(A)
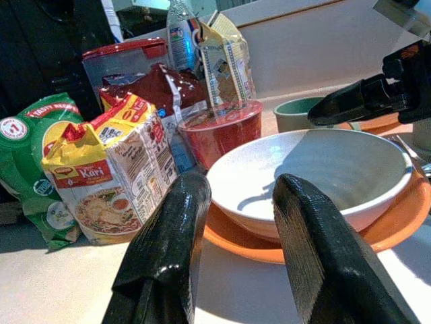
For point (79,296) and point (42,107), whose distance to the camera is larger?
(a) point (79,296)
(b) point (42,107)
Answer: (b)
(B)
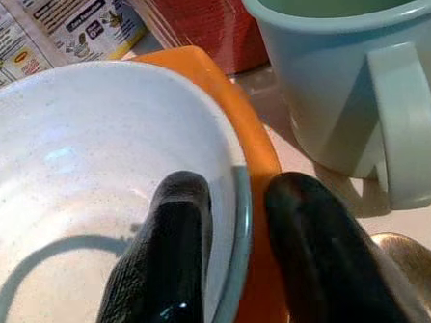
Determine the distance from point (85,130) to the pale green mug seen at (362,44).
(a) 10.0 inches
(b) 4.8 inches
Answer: (b)
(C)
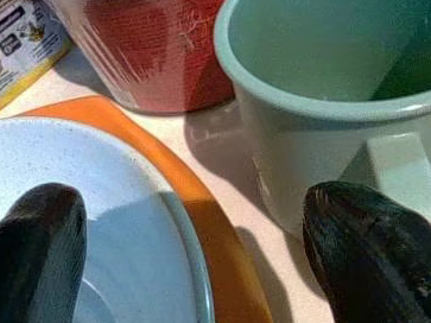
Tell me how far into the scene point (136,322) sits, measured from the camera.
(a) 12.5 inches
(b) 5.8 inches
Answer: (b)
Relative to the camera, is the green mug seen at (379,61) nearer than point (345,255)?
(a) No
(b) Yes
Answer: (a)
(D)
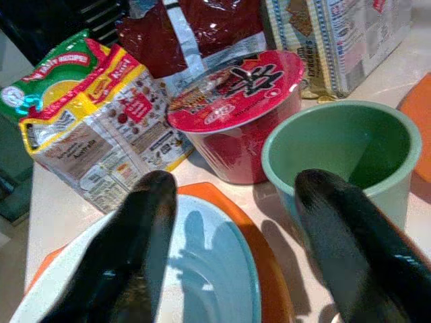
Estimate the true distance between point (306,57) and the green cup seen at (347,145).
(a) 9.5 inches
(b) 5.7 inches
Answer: (b)
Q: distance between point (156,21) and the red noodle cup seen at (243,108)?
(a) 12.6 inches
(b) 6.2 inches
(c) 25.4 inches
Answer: (b)
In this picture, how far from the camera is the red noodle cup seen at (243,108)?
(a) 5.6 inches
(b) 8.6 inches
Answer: (b)
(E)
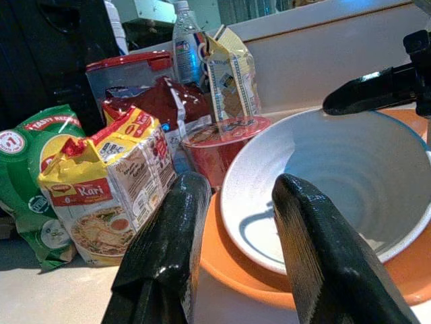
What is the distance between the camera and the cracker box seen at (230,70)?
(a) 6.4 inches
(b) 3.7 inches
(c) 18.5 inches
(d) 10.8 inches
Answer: (c)
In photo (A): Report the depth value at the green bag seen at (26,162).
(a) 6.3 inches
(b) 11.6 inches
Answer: (b)
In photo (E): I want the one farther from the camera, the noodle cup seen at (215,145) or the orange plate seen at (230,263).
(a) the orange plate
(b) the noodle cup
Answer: (b)
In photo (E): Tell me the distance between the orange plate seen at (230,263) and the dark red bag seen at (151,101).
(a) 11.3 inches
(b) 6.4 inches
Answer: (a)
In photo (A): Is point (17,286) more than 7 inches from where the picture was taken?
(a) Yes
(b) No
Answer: (a)
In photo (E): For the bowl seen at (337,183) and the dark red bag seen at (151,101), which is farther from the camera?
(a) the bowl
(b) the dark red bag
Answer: (b)
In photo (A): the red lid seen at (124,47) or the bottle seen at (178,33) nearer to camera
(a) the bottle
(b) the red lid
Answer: (b)
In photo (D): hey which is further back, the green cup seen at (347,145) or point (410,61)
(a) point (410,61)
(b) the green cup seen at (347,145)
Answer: (a)
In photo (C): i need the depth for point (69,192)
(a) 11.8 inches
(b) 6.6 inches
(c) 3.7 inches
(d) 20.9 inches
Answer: (c)
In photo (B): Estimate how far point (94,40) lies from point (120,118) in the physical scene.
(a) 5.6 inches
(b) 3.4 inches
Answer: (a)
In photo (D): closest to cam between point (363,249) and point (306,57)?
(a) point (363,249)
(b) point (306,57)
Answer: (a)
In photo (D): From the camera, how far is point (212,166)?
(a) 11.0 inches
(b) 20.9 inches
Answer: (a)
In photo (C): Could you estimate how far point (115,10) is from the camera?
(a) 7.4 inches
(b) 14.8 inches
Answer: (a)
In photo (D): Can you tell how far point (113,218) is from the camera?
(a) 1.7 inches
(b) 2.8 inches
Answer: (b)
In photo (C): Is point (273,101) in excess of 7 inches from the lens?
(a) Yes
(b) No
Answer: (b)
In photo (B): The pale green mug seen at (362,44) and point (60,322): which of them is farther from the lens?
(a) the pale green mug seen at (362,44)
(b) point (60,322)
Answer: (b)
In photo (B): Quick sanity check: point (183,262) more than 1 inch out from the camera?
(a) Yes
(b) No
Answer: (a)
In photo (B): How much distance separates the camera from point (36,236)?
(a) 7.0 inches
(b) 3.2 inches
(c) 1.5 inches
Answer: (a)
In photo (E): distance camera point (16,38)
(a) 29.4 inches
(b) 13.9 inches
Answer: (b)
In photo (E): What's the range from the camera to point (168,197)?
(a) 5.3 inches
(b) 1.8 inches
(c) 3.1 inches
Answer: (c)
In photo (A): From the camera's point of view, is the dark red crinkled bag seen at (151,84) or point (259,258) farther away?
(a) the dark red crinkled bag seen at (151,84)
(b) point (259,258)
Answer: (a)
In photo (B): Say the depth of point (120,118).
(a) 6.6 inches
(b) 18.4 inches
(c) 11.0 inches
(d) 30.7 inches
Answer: (a)
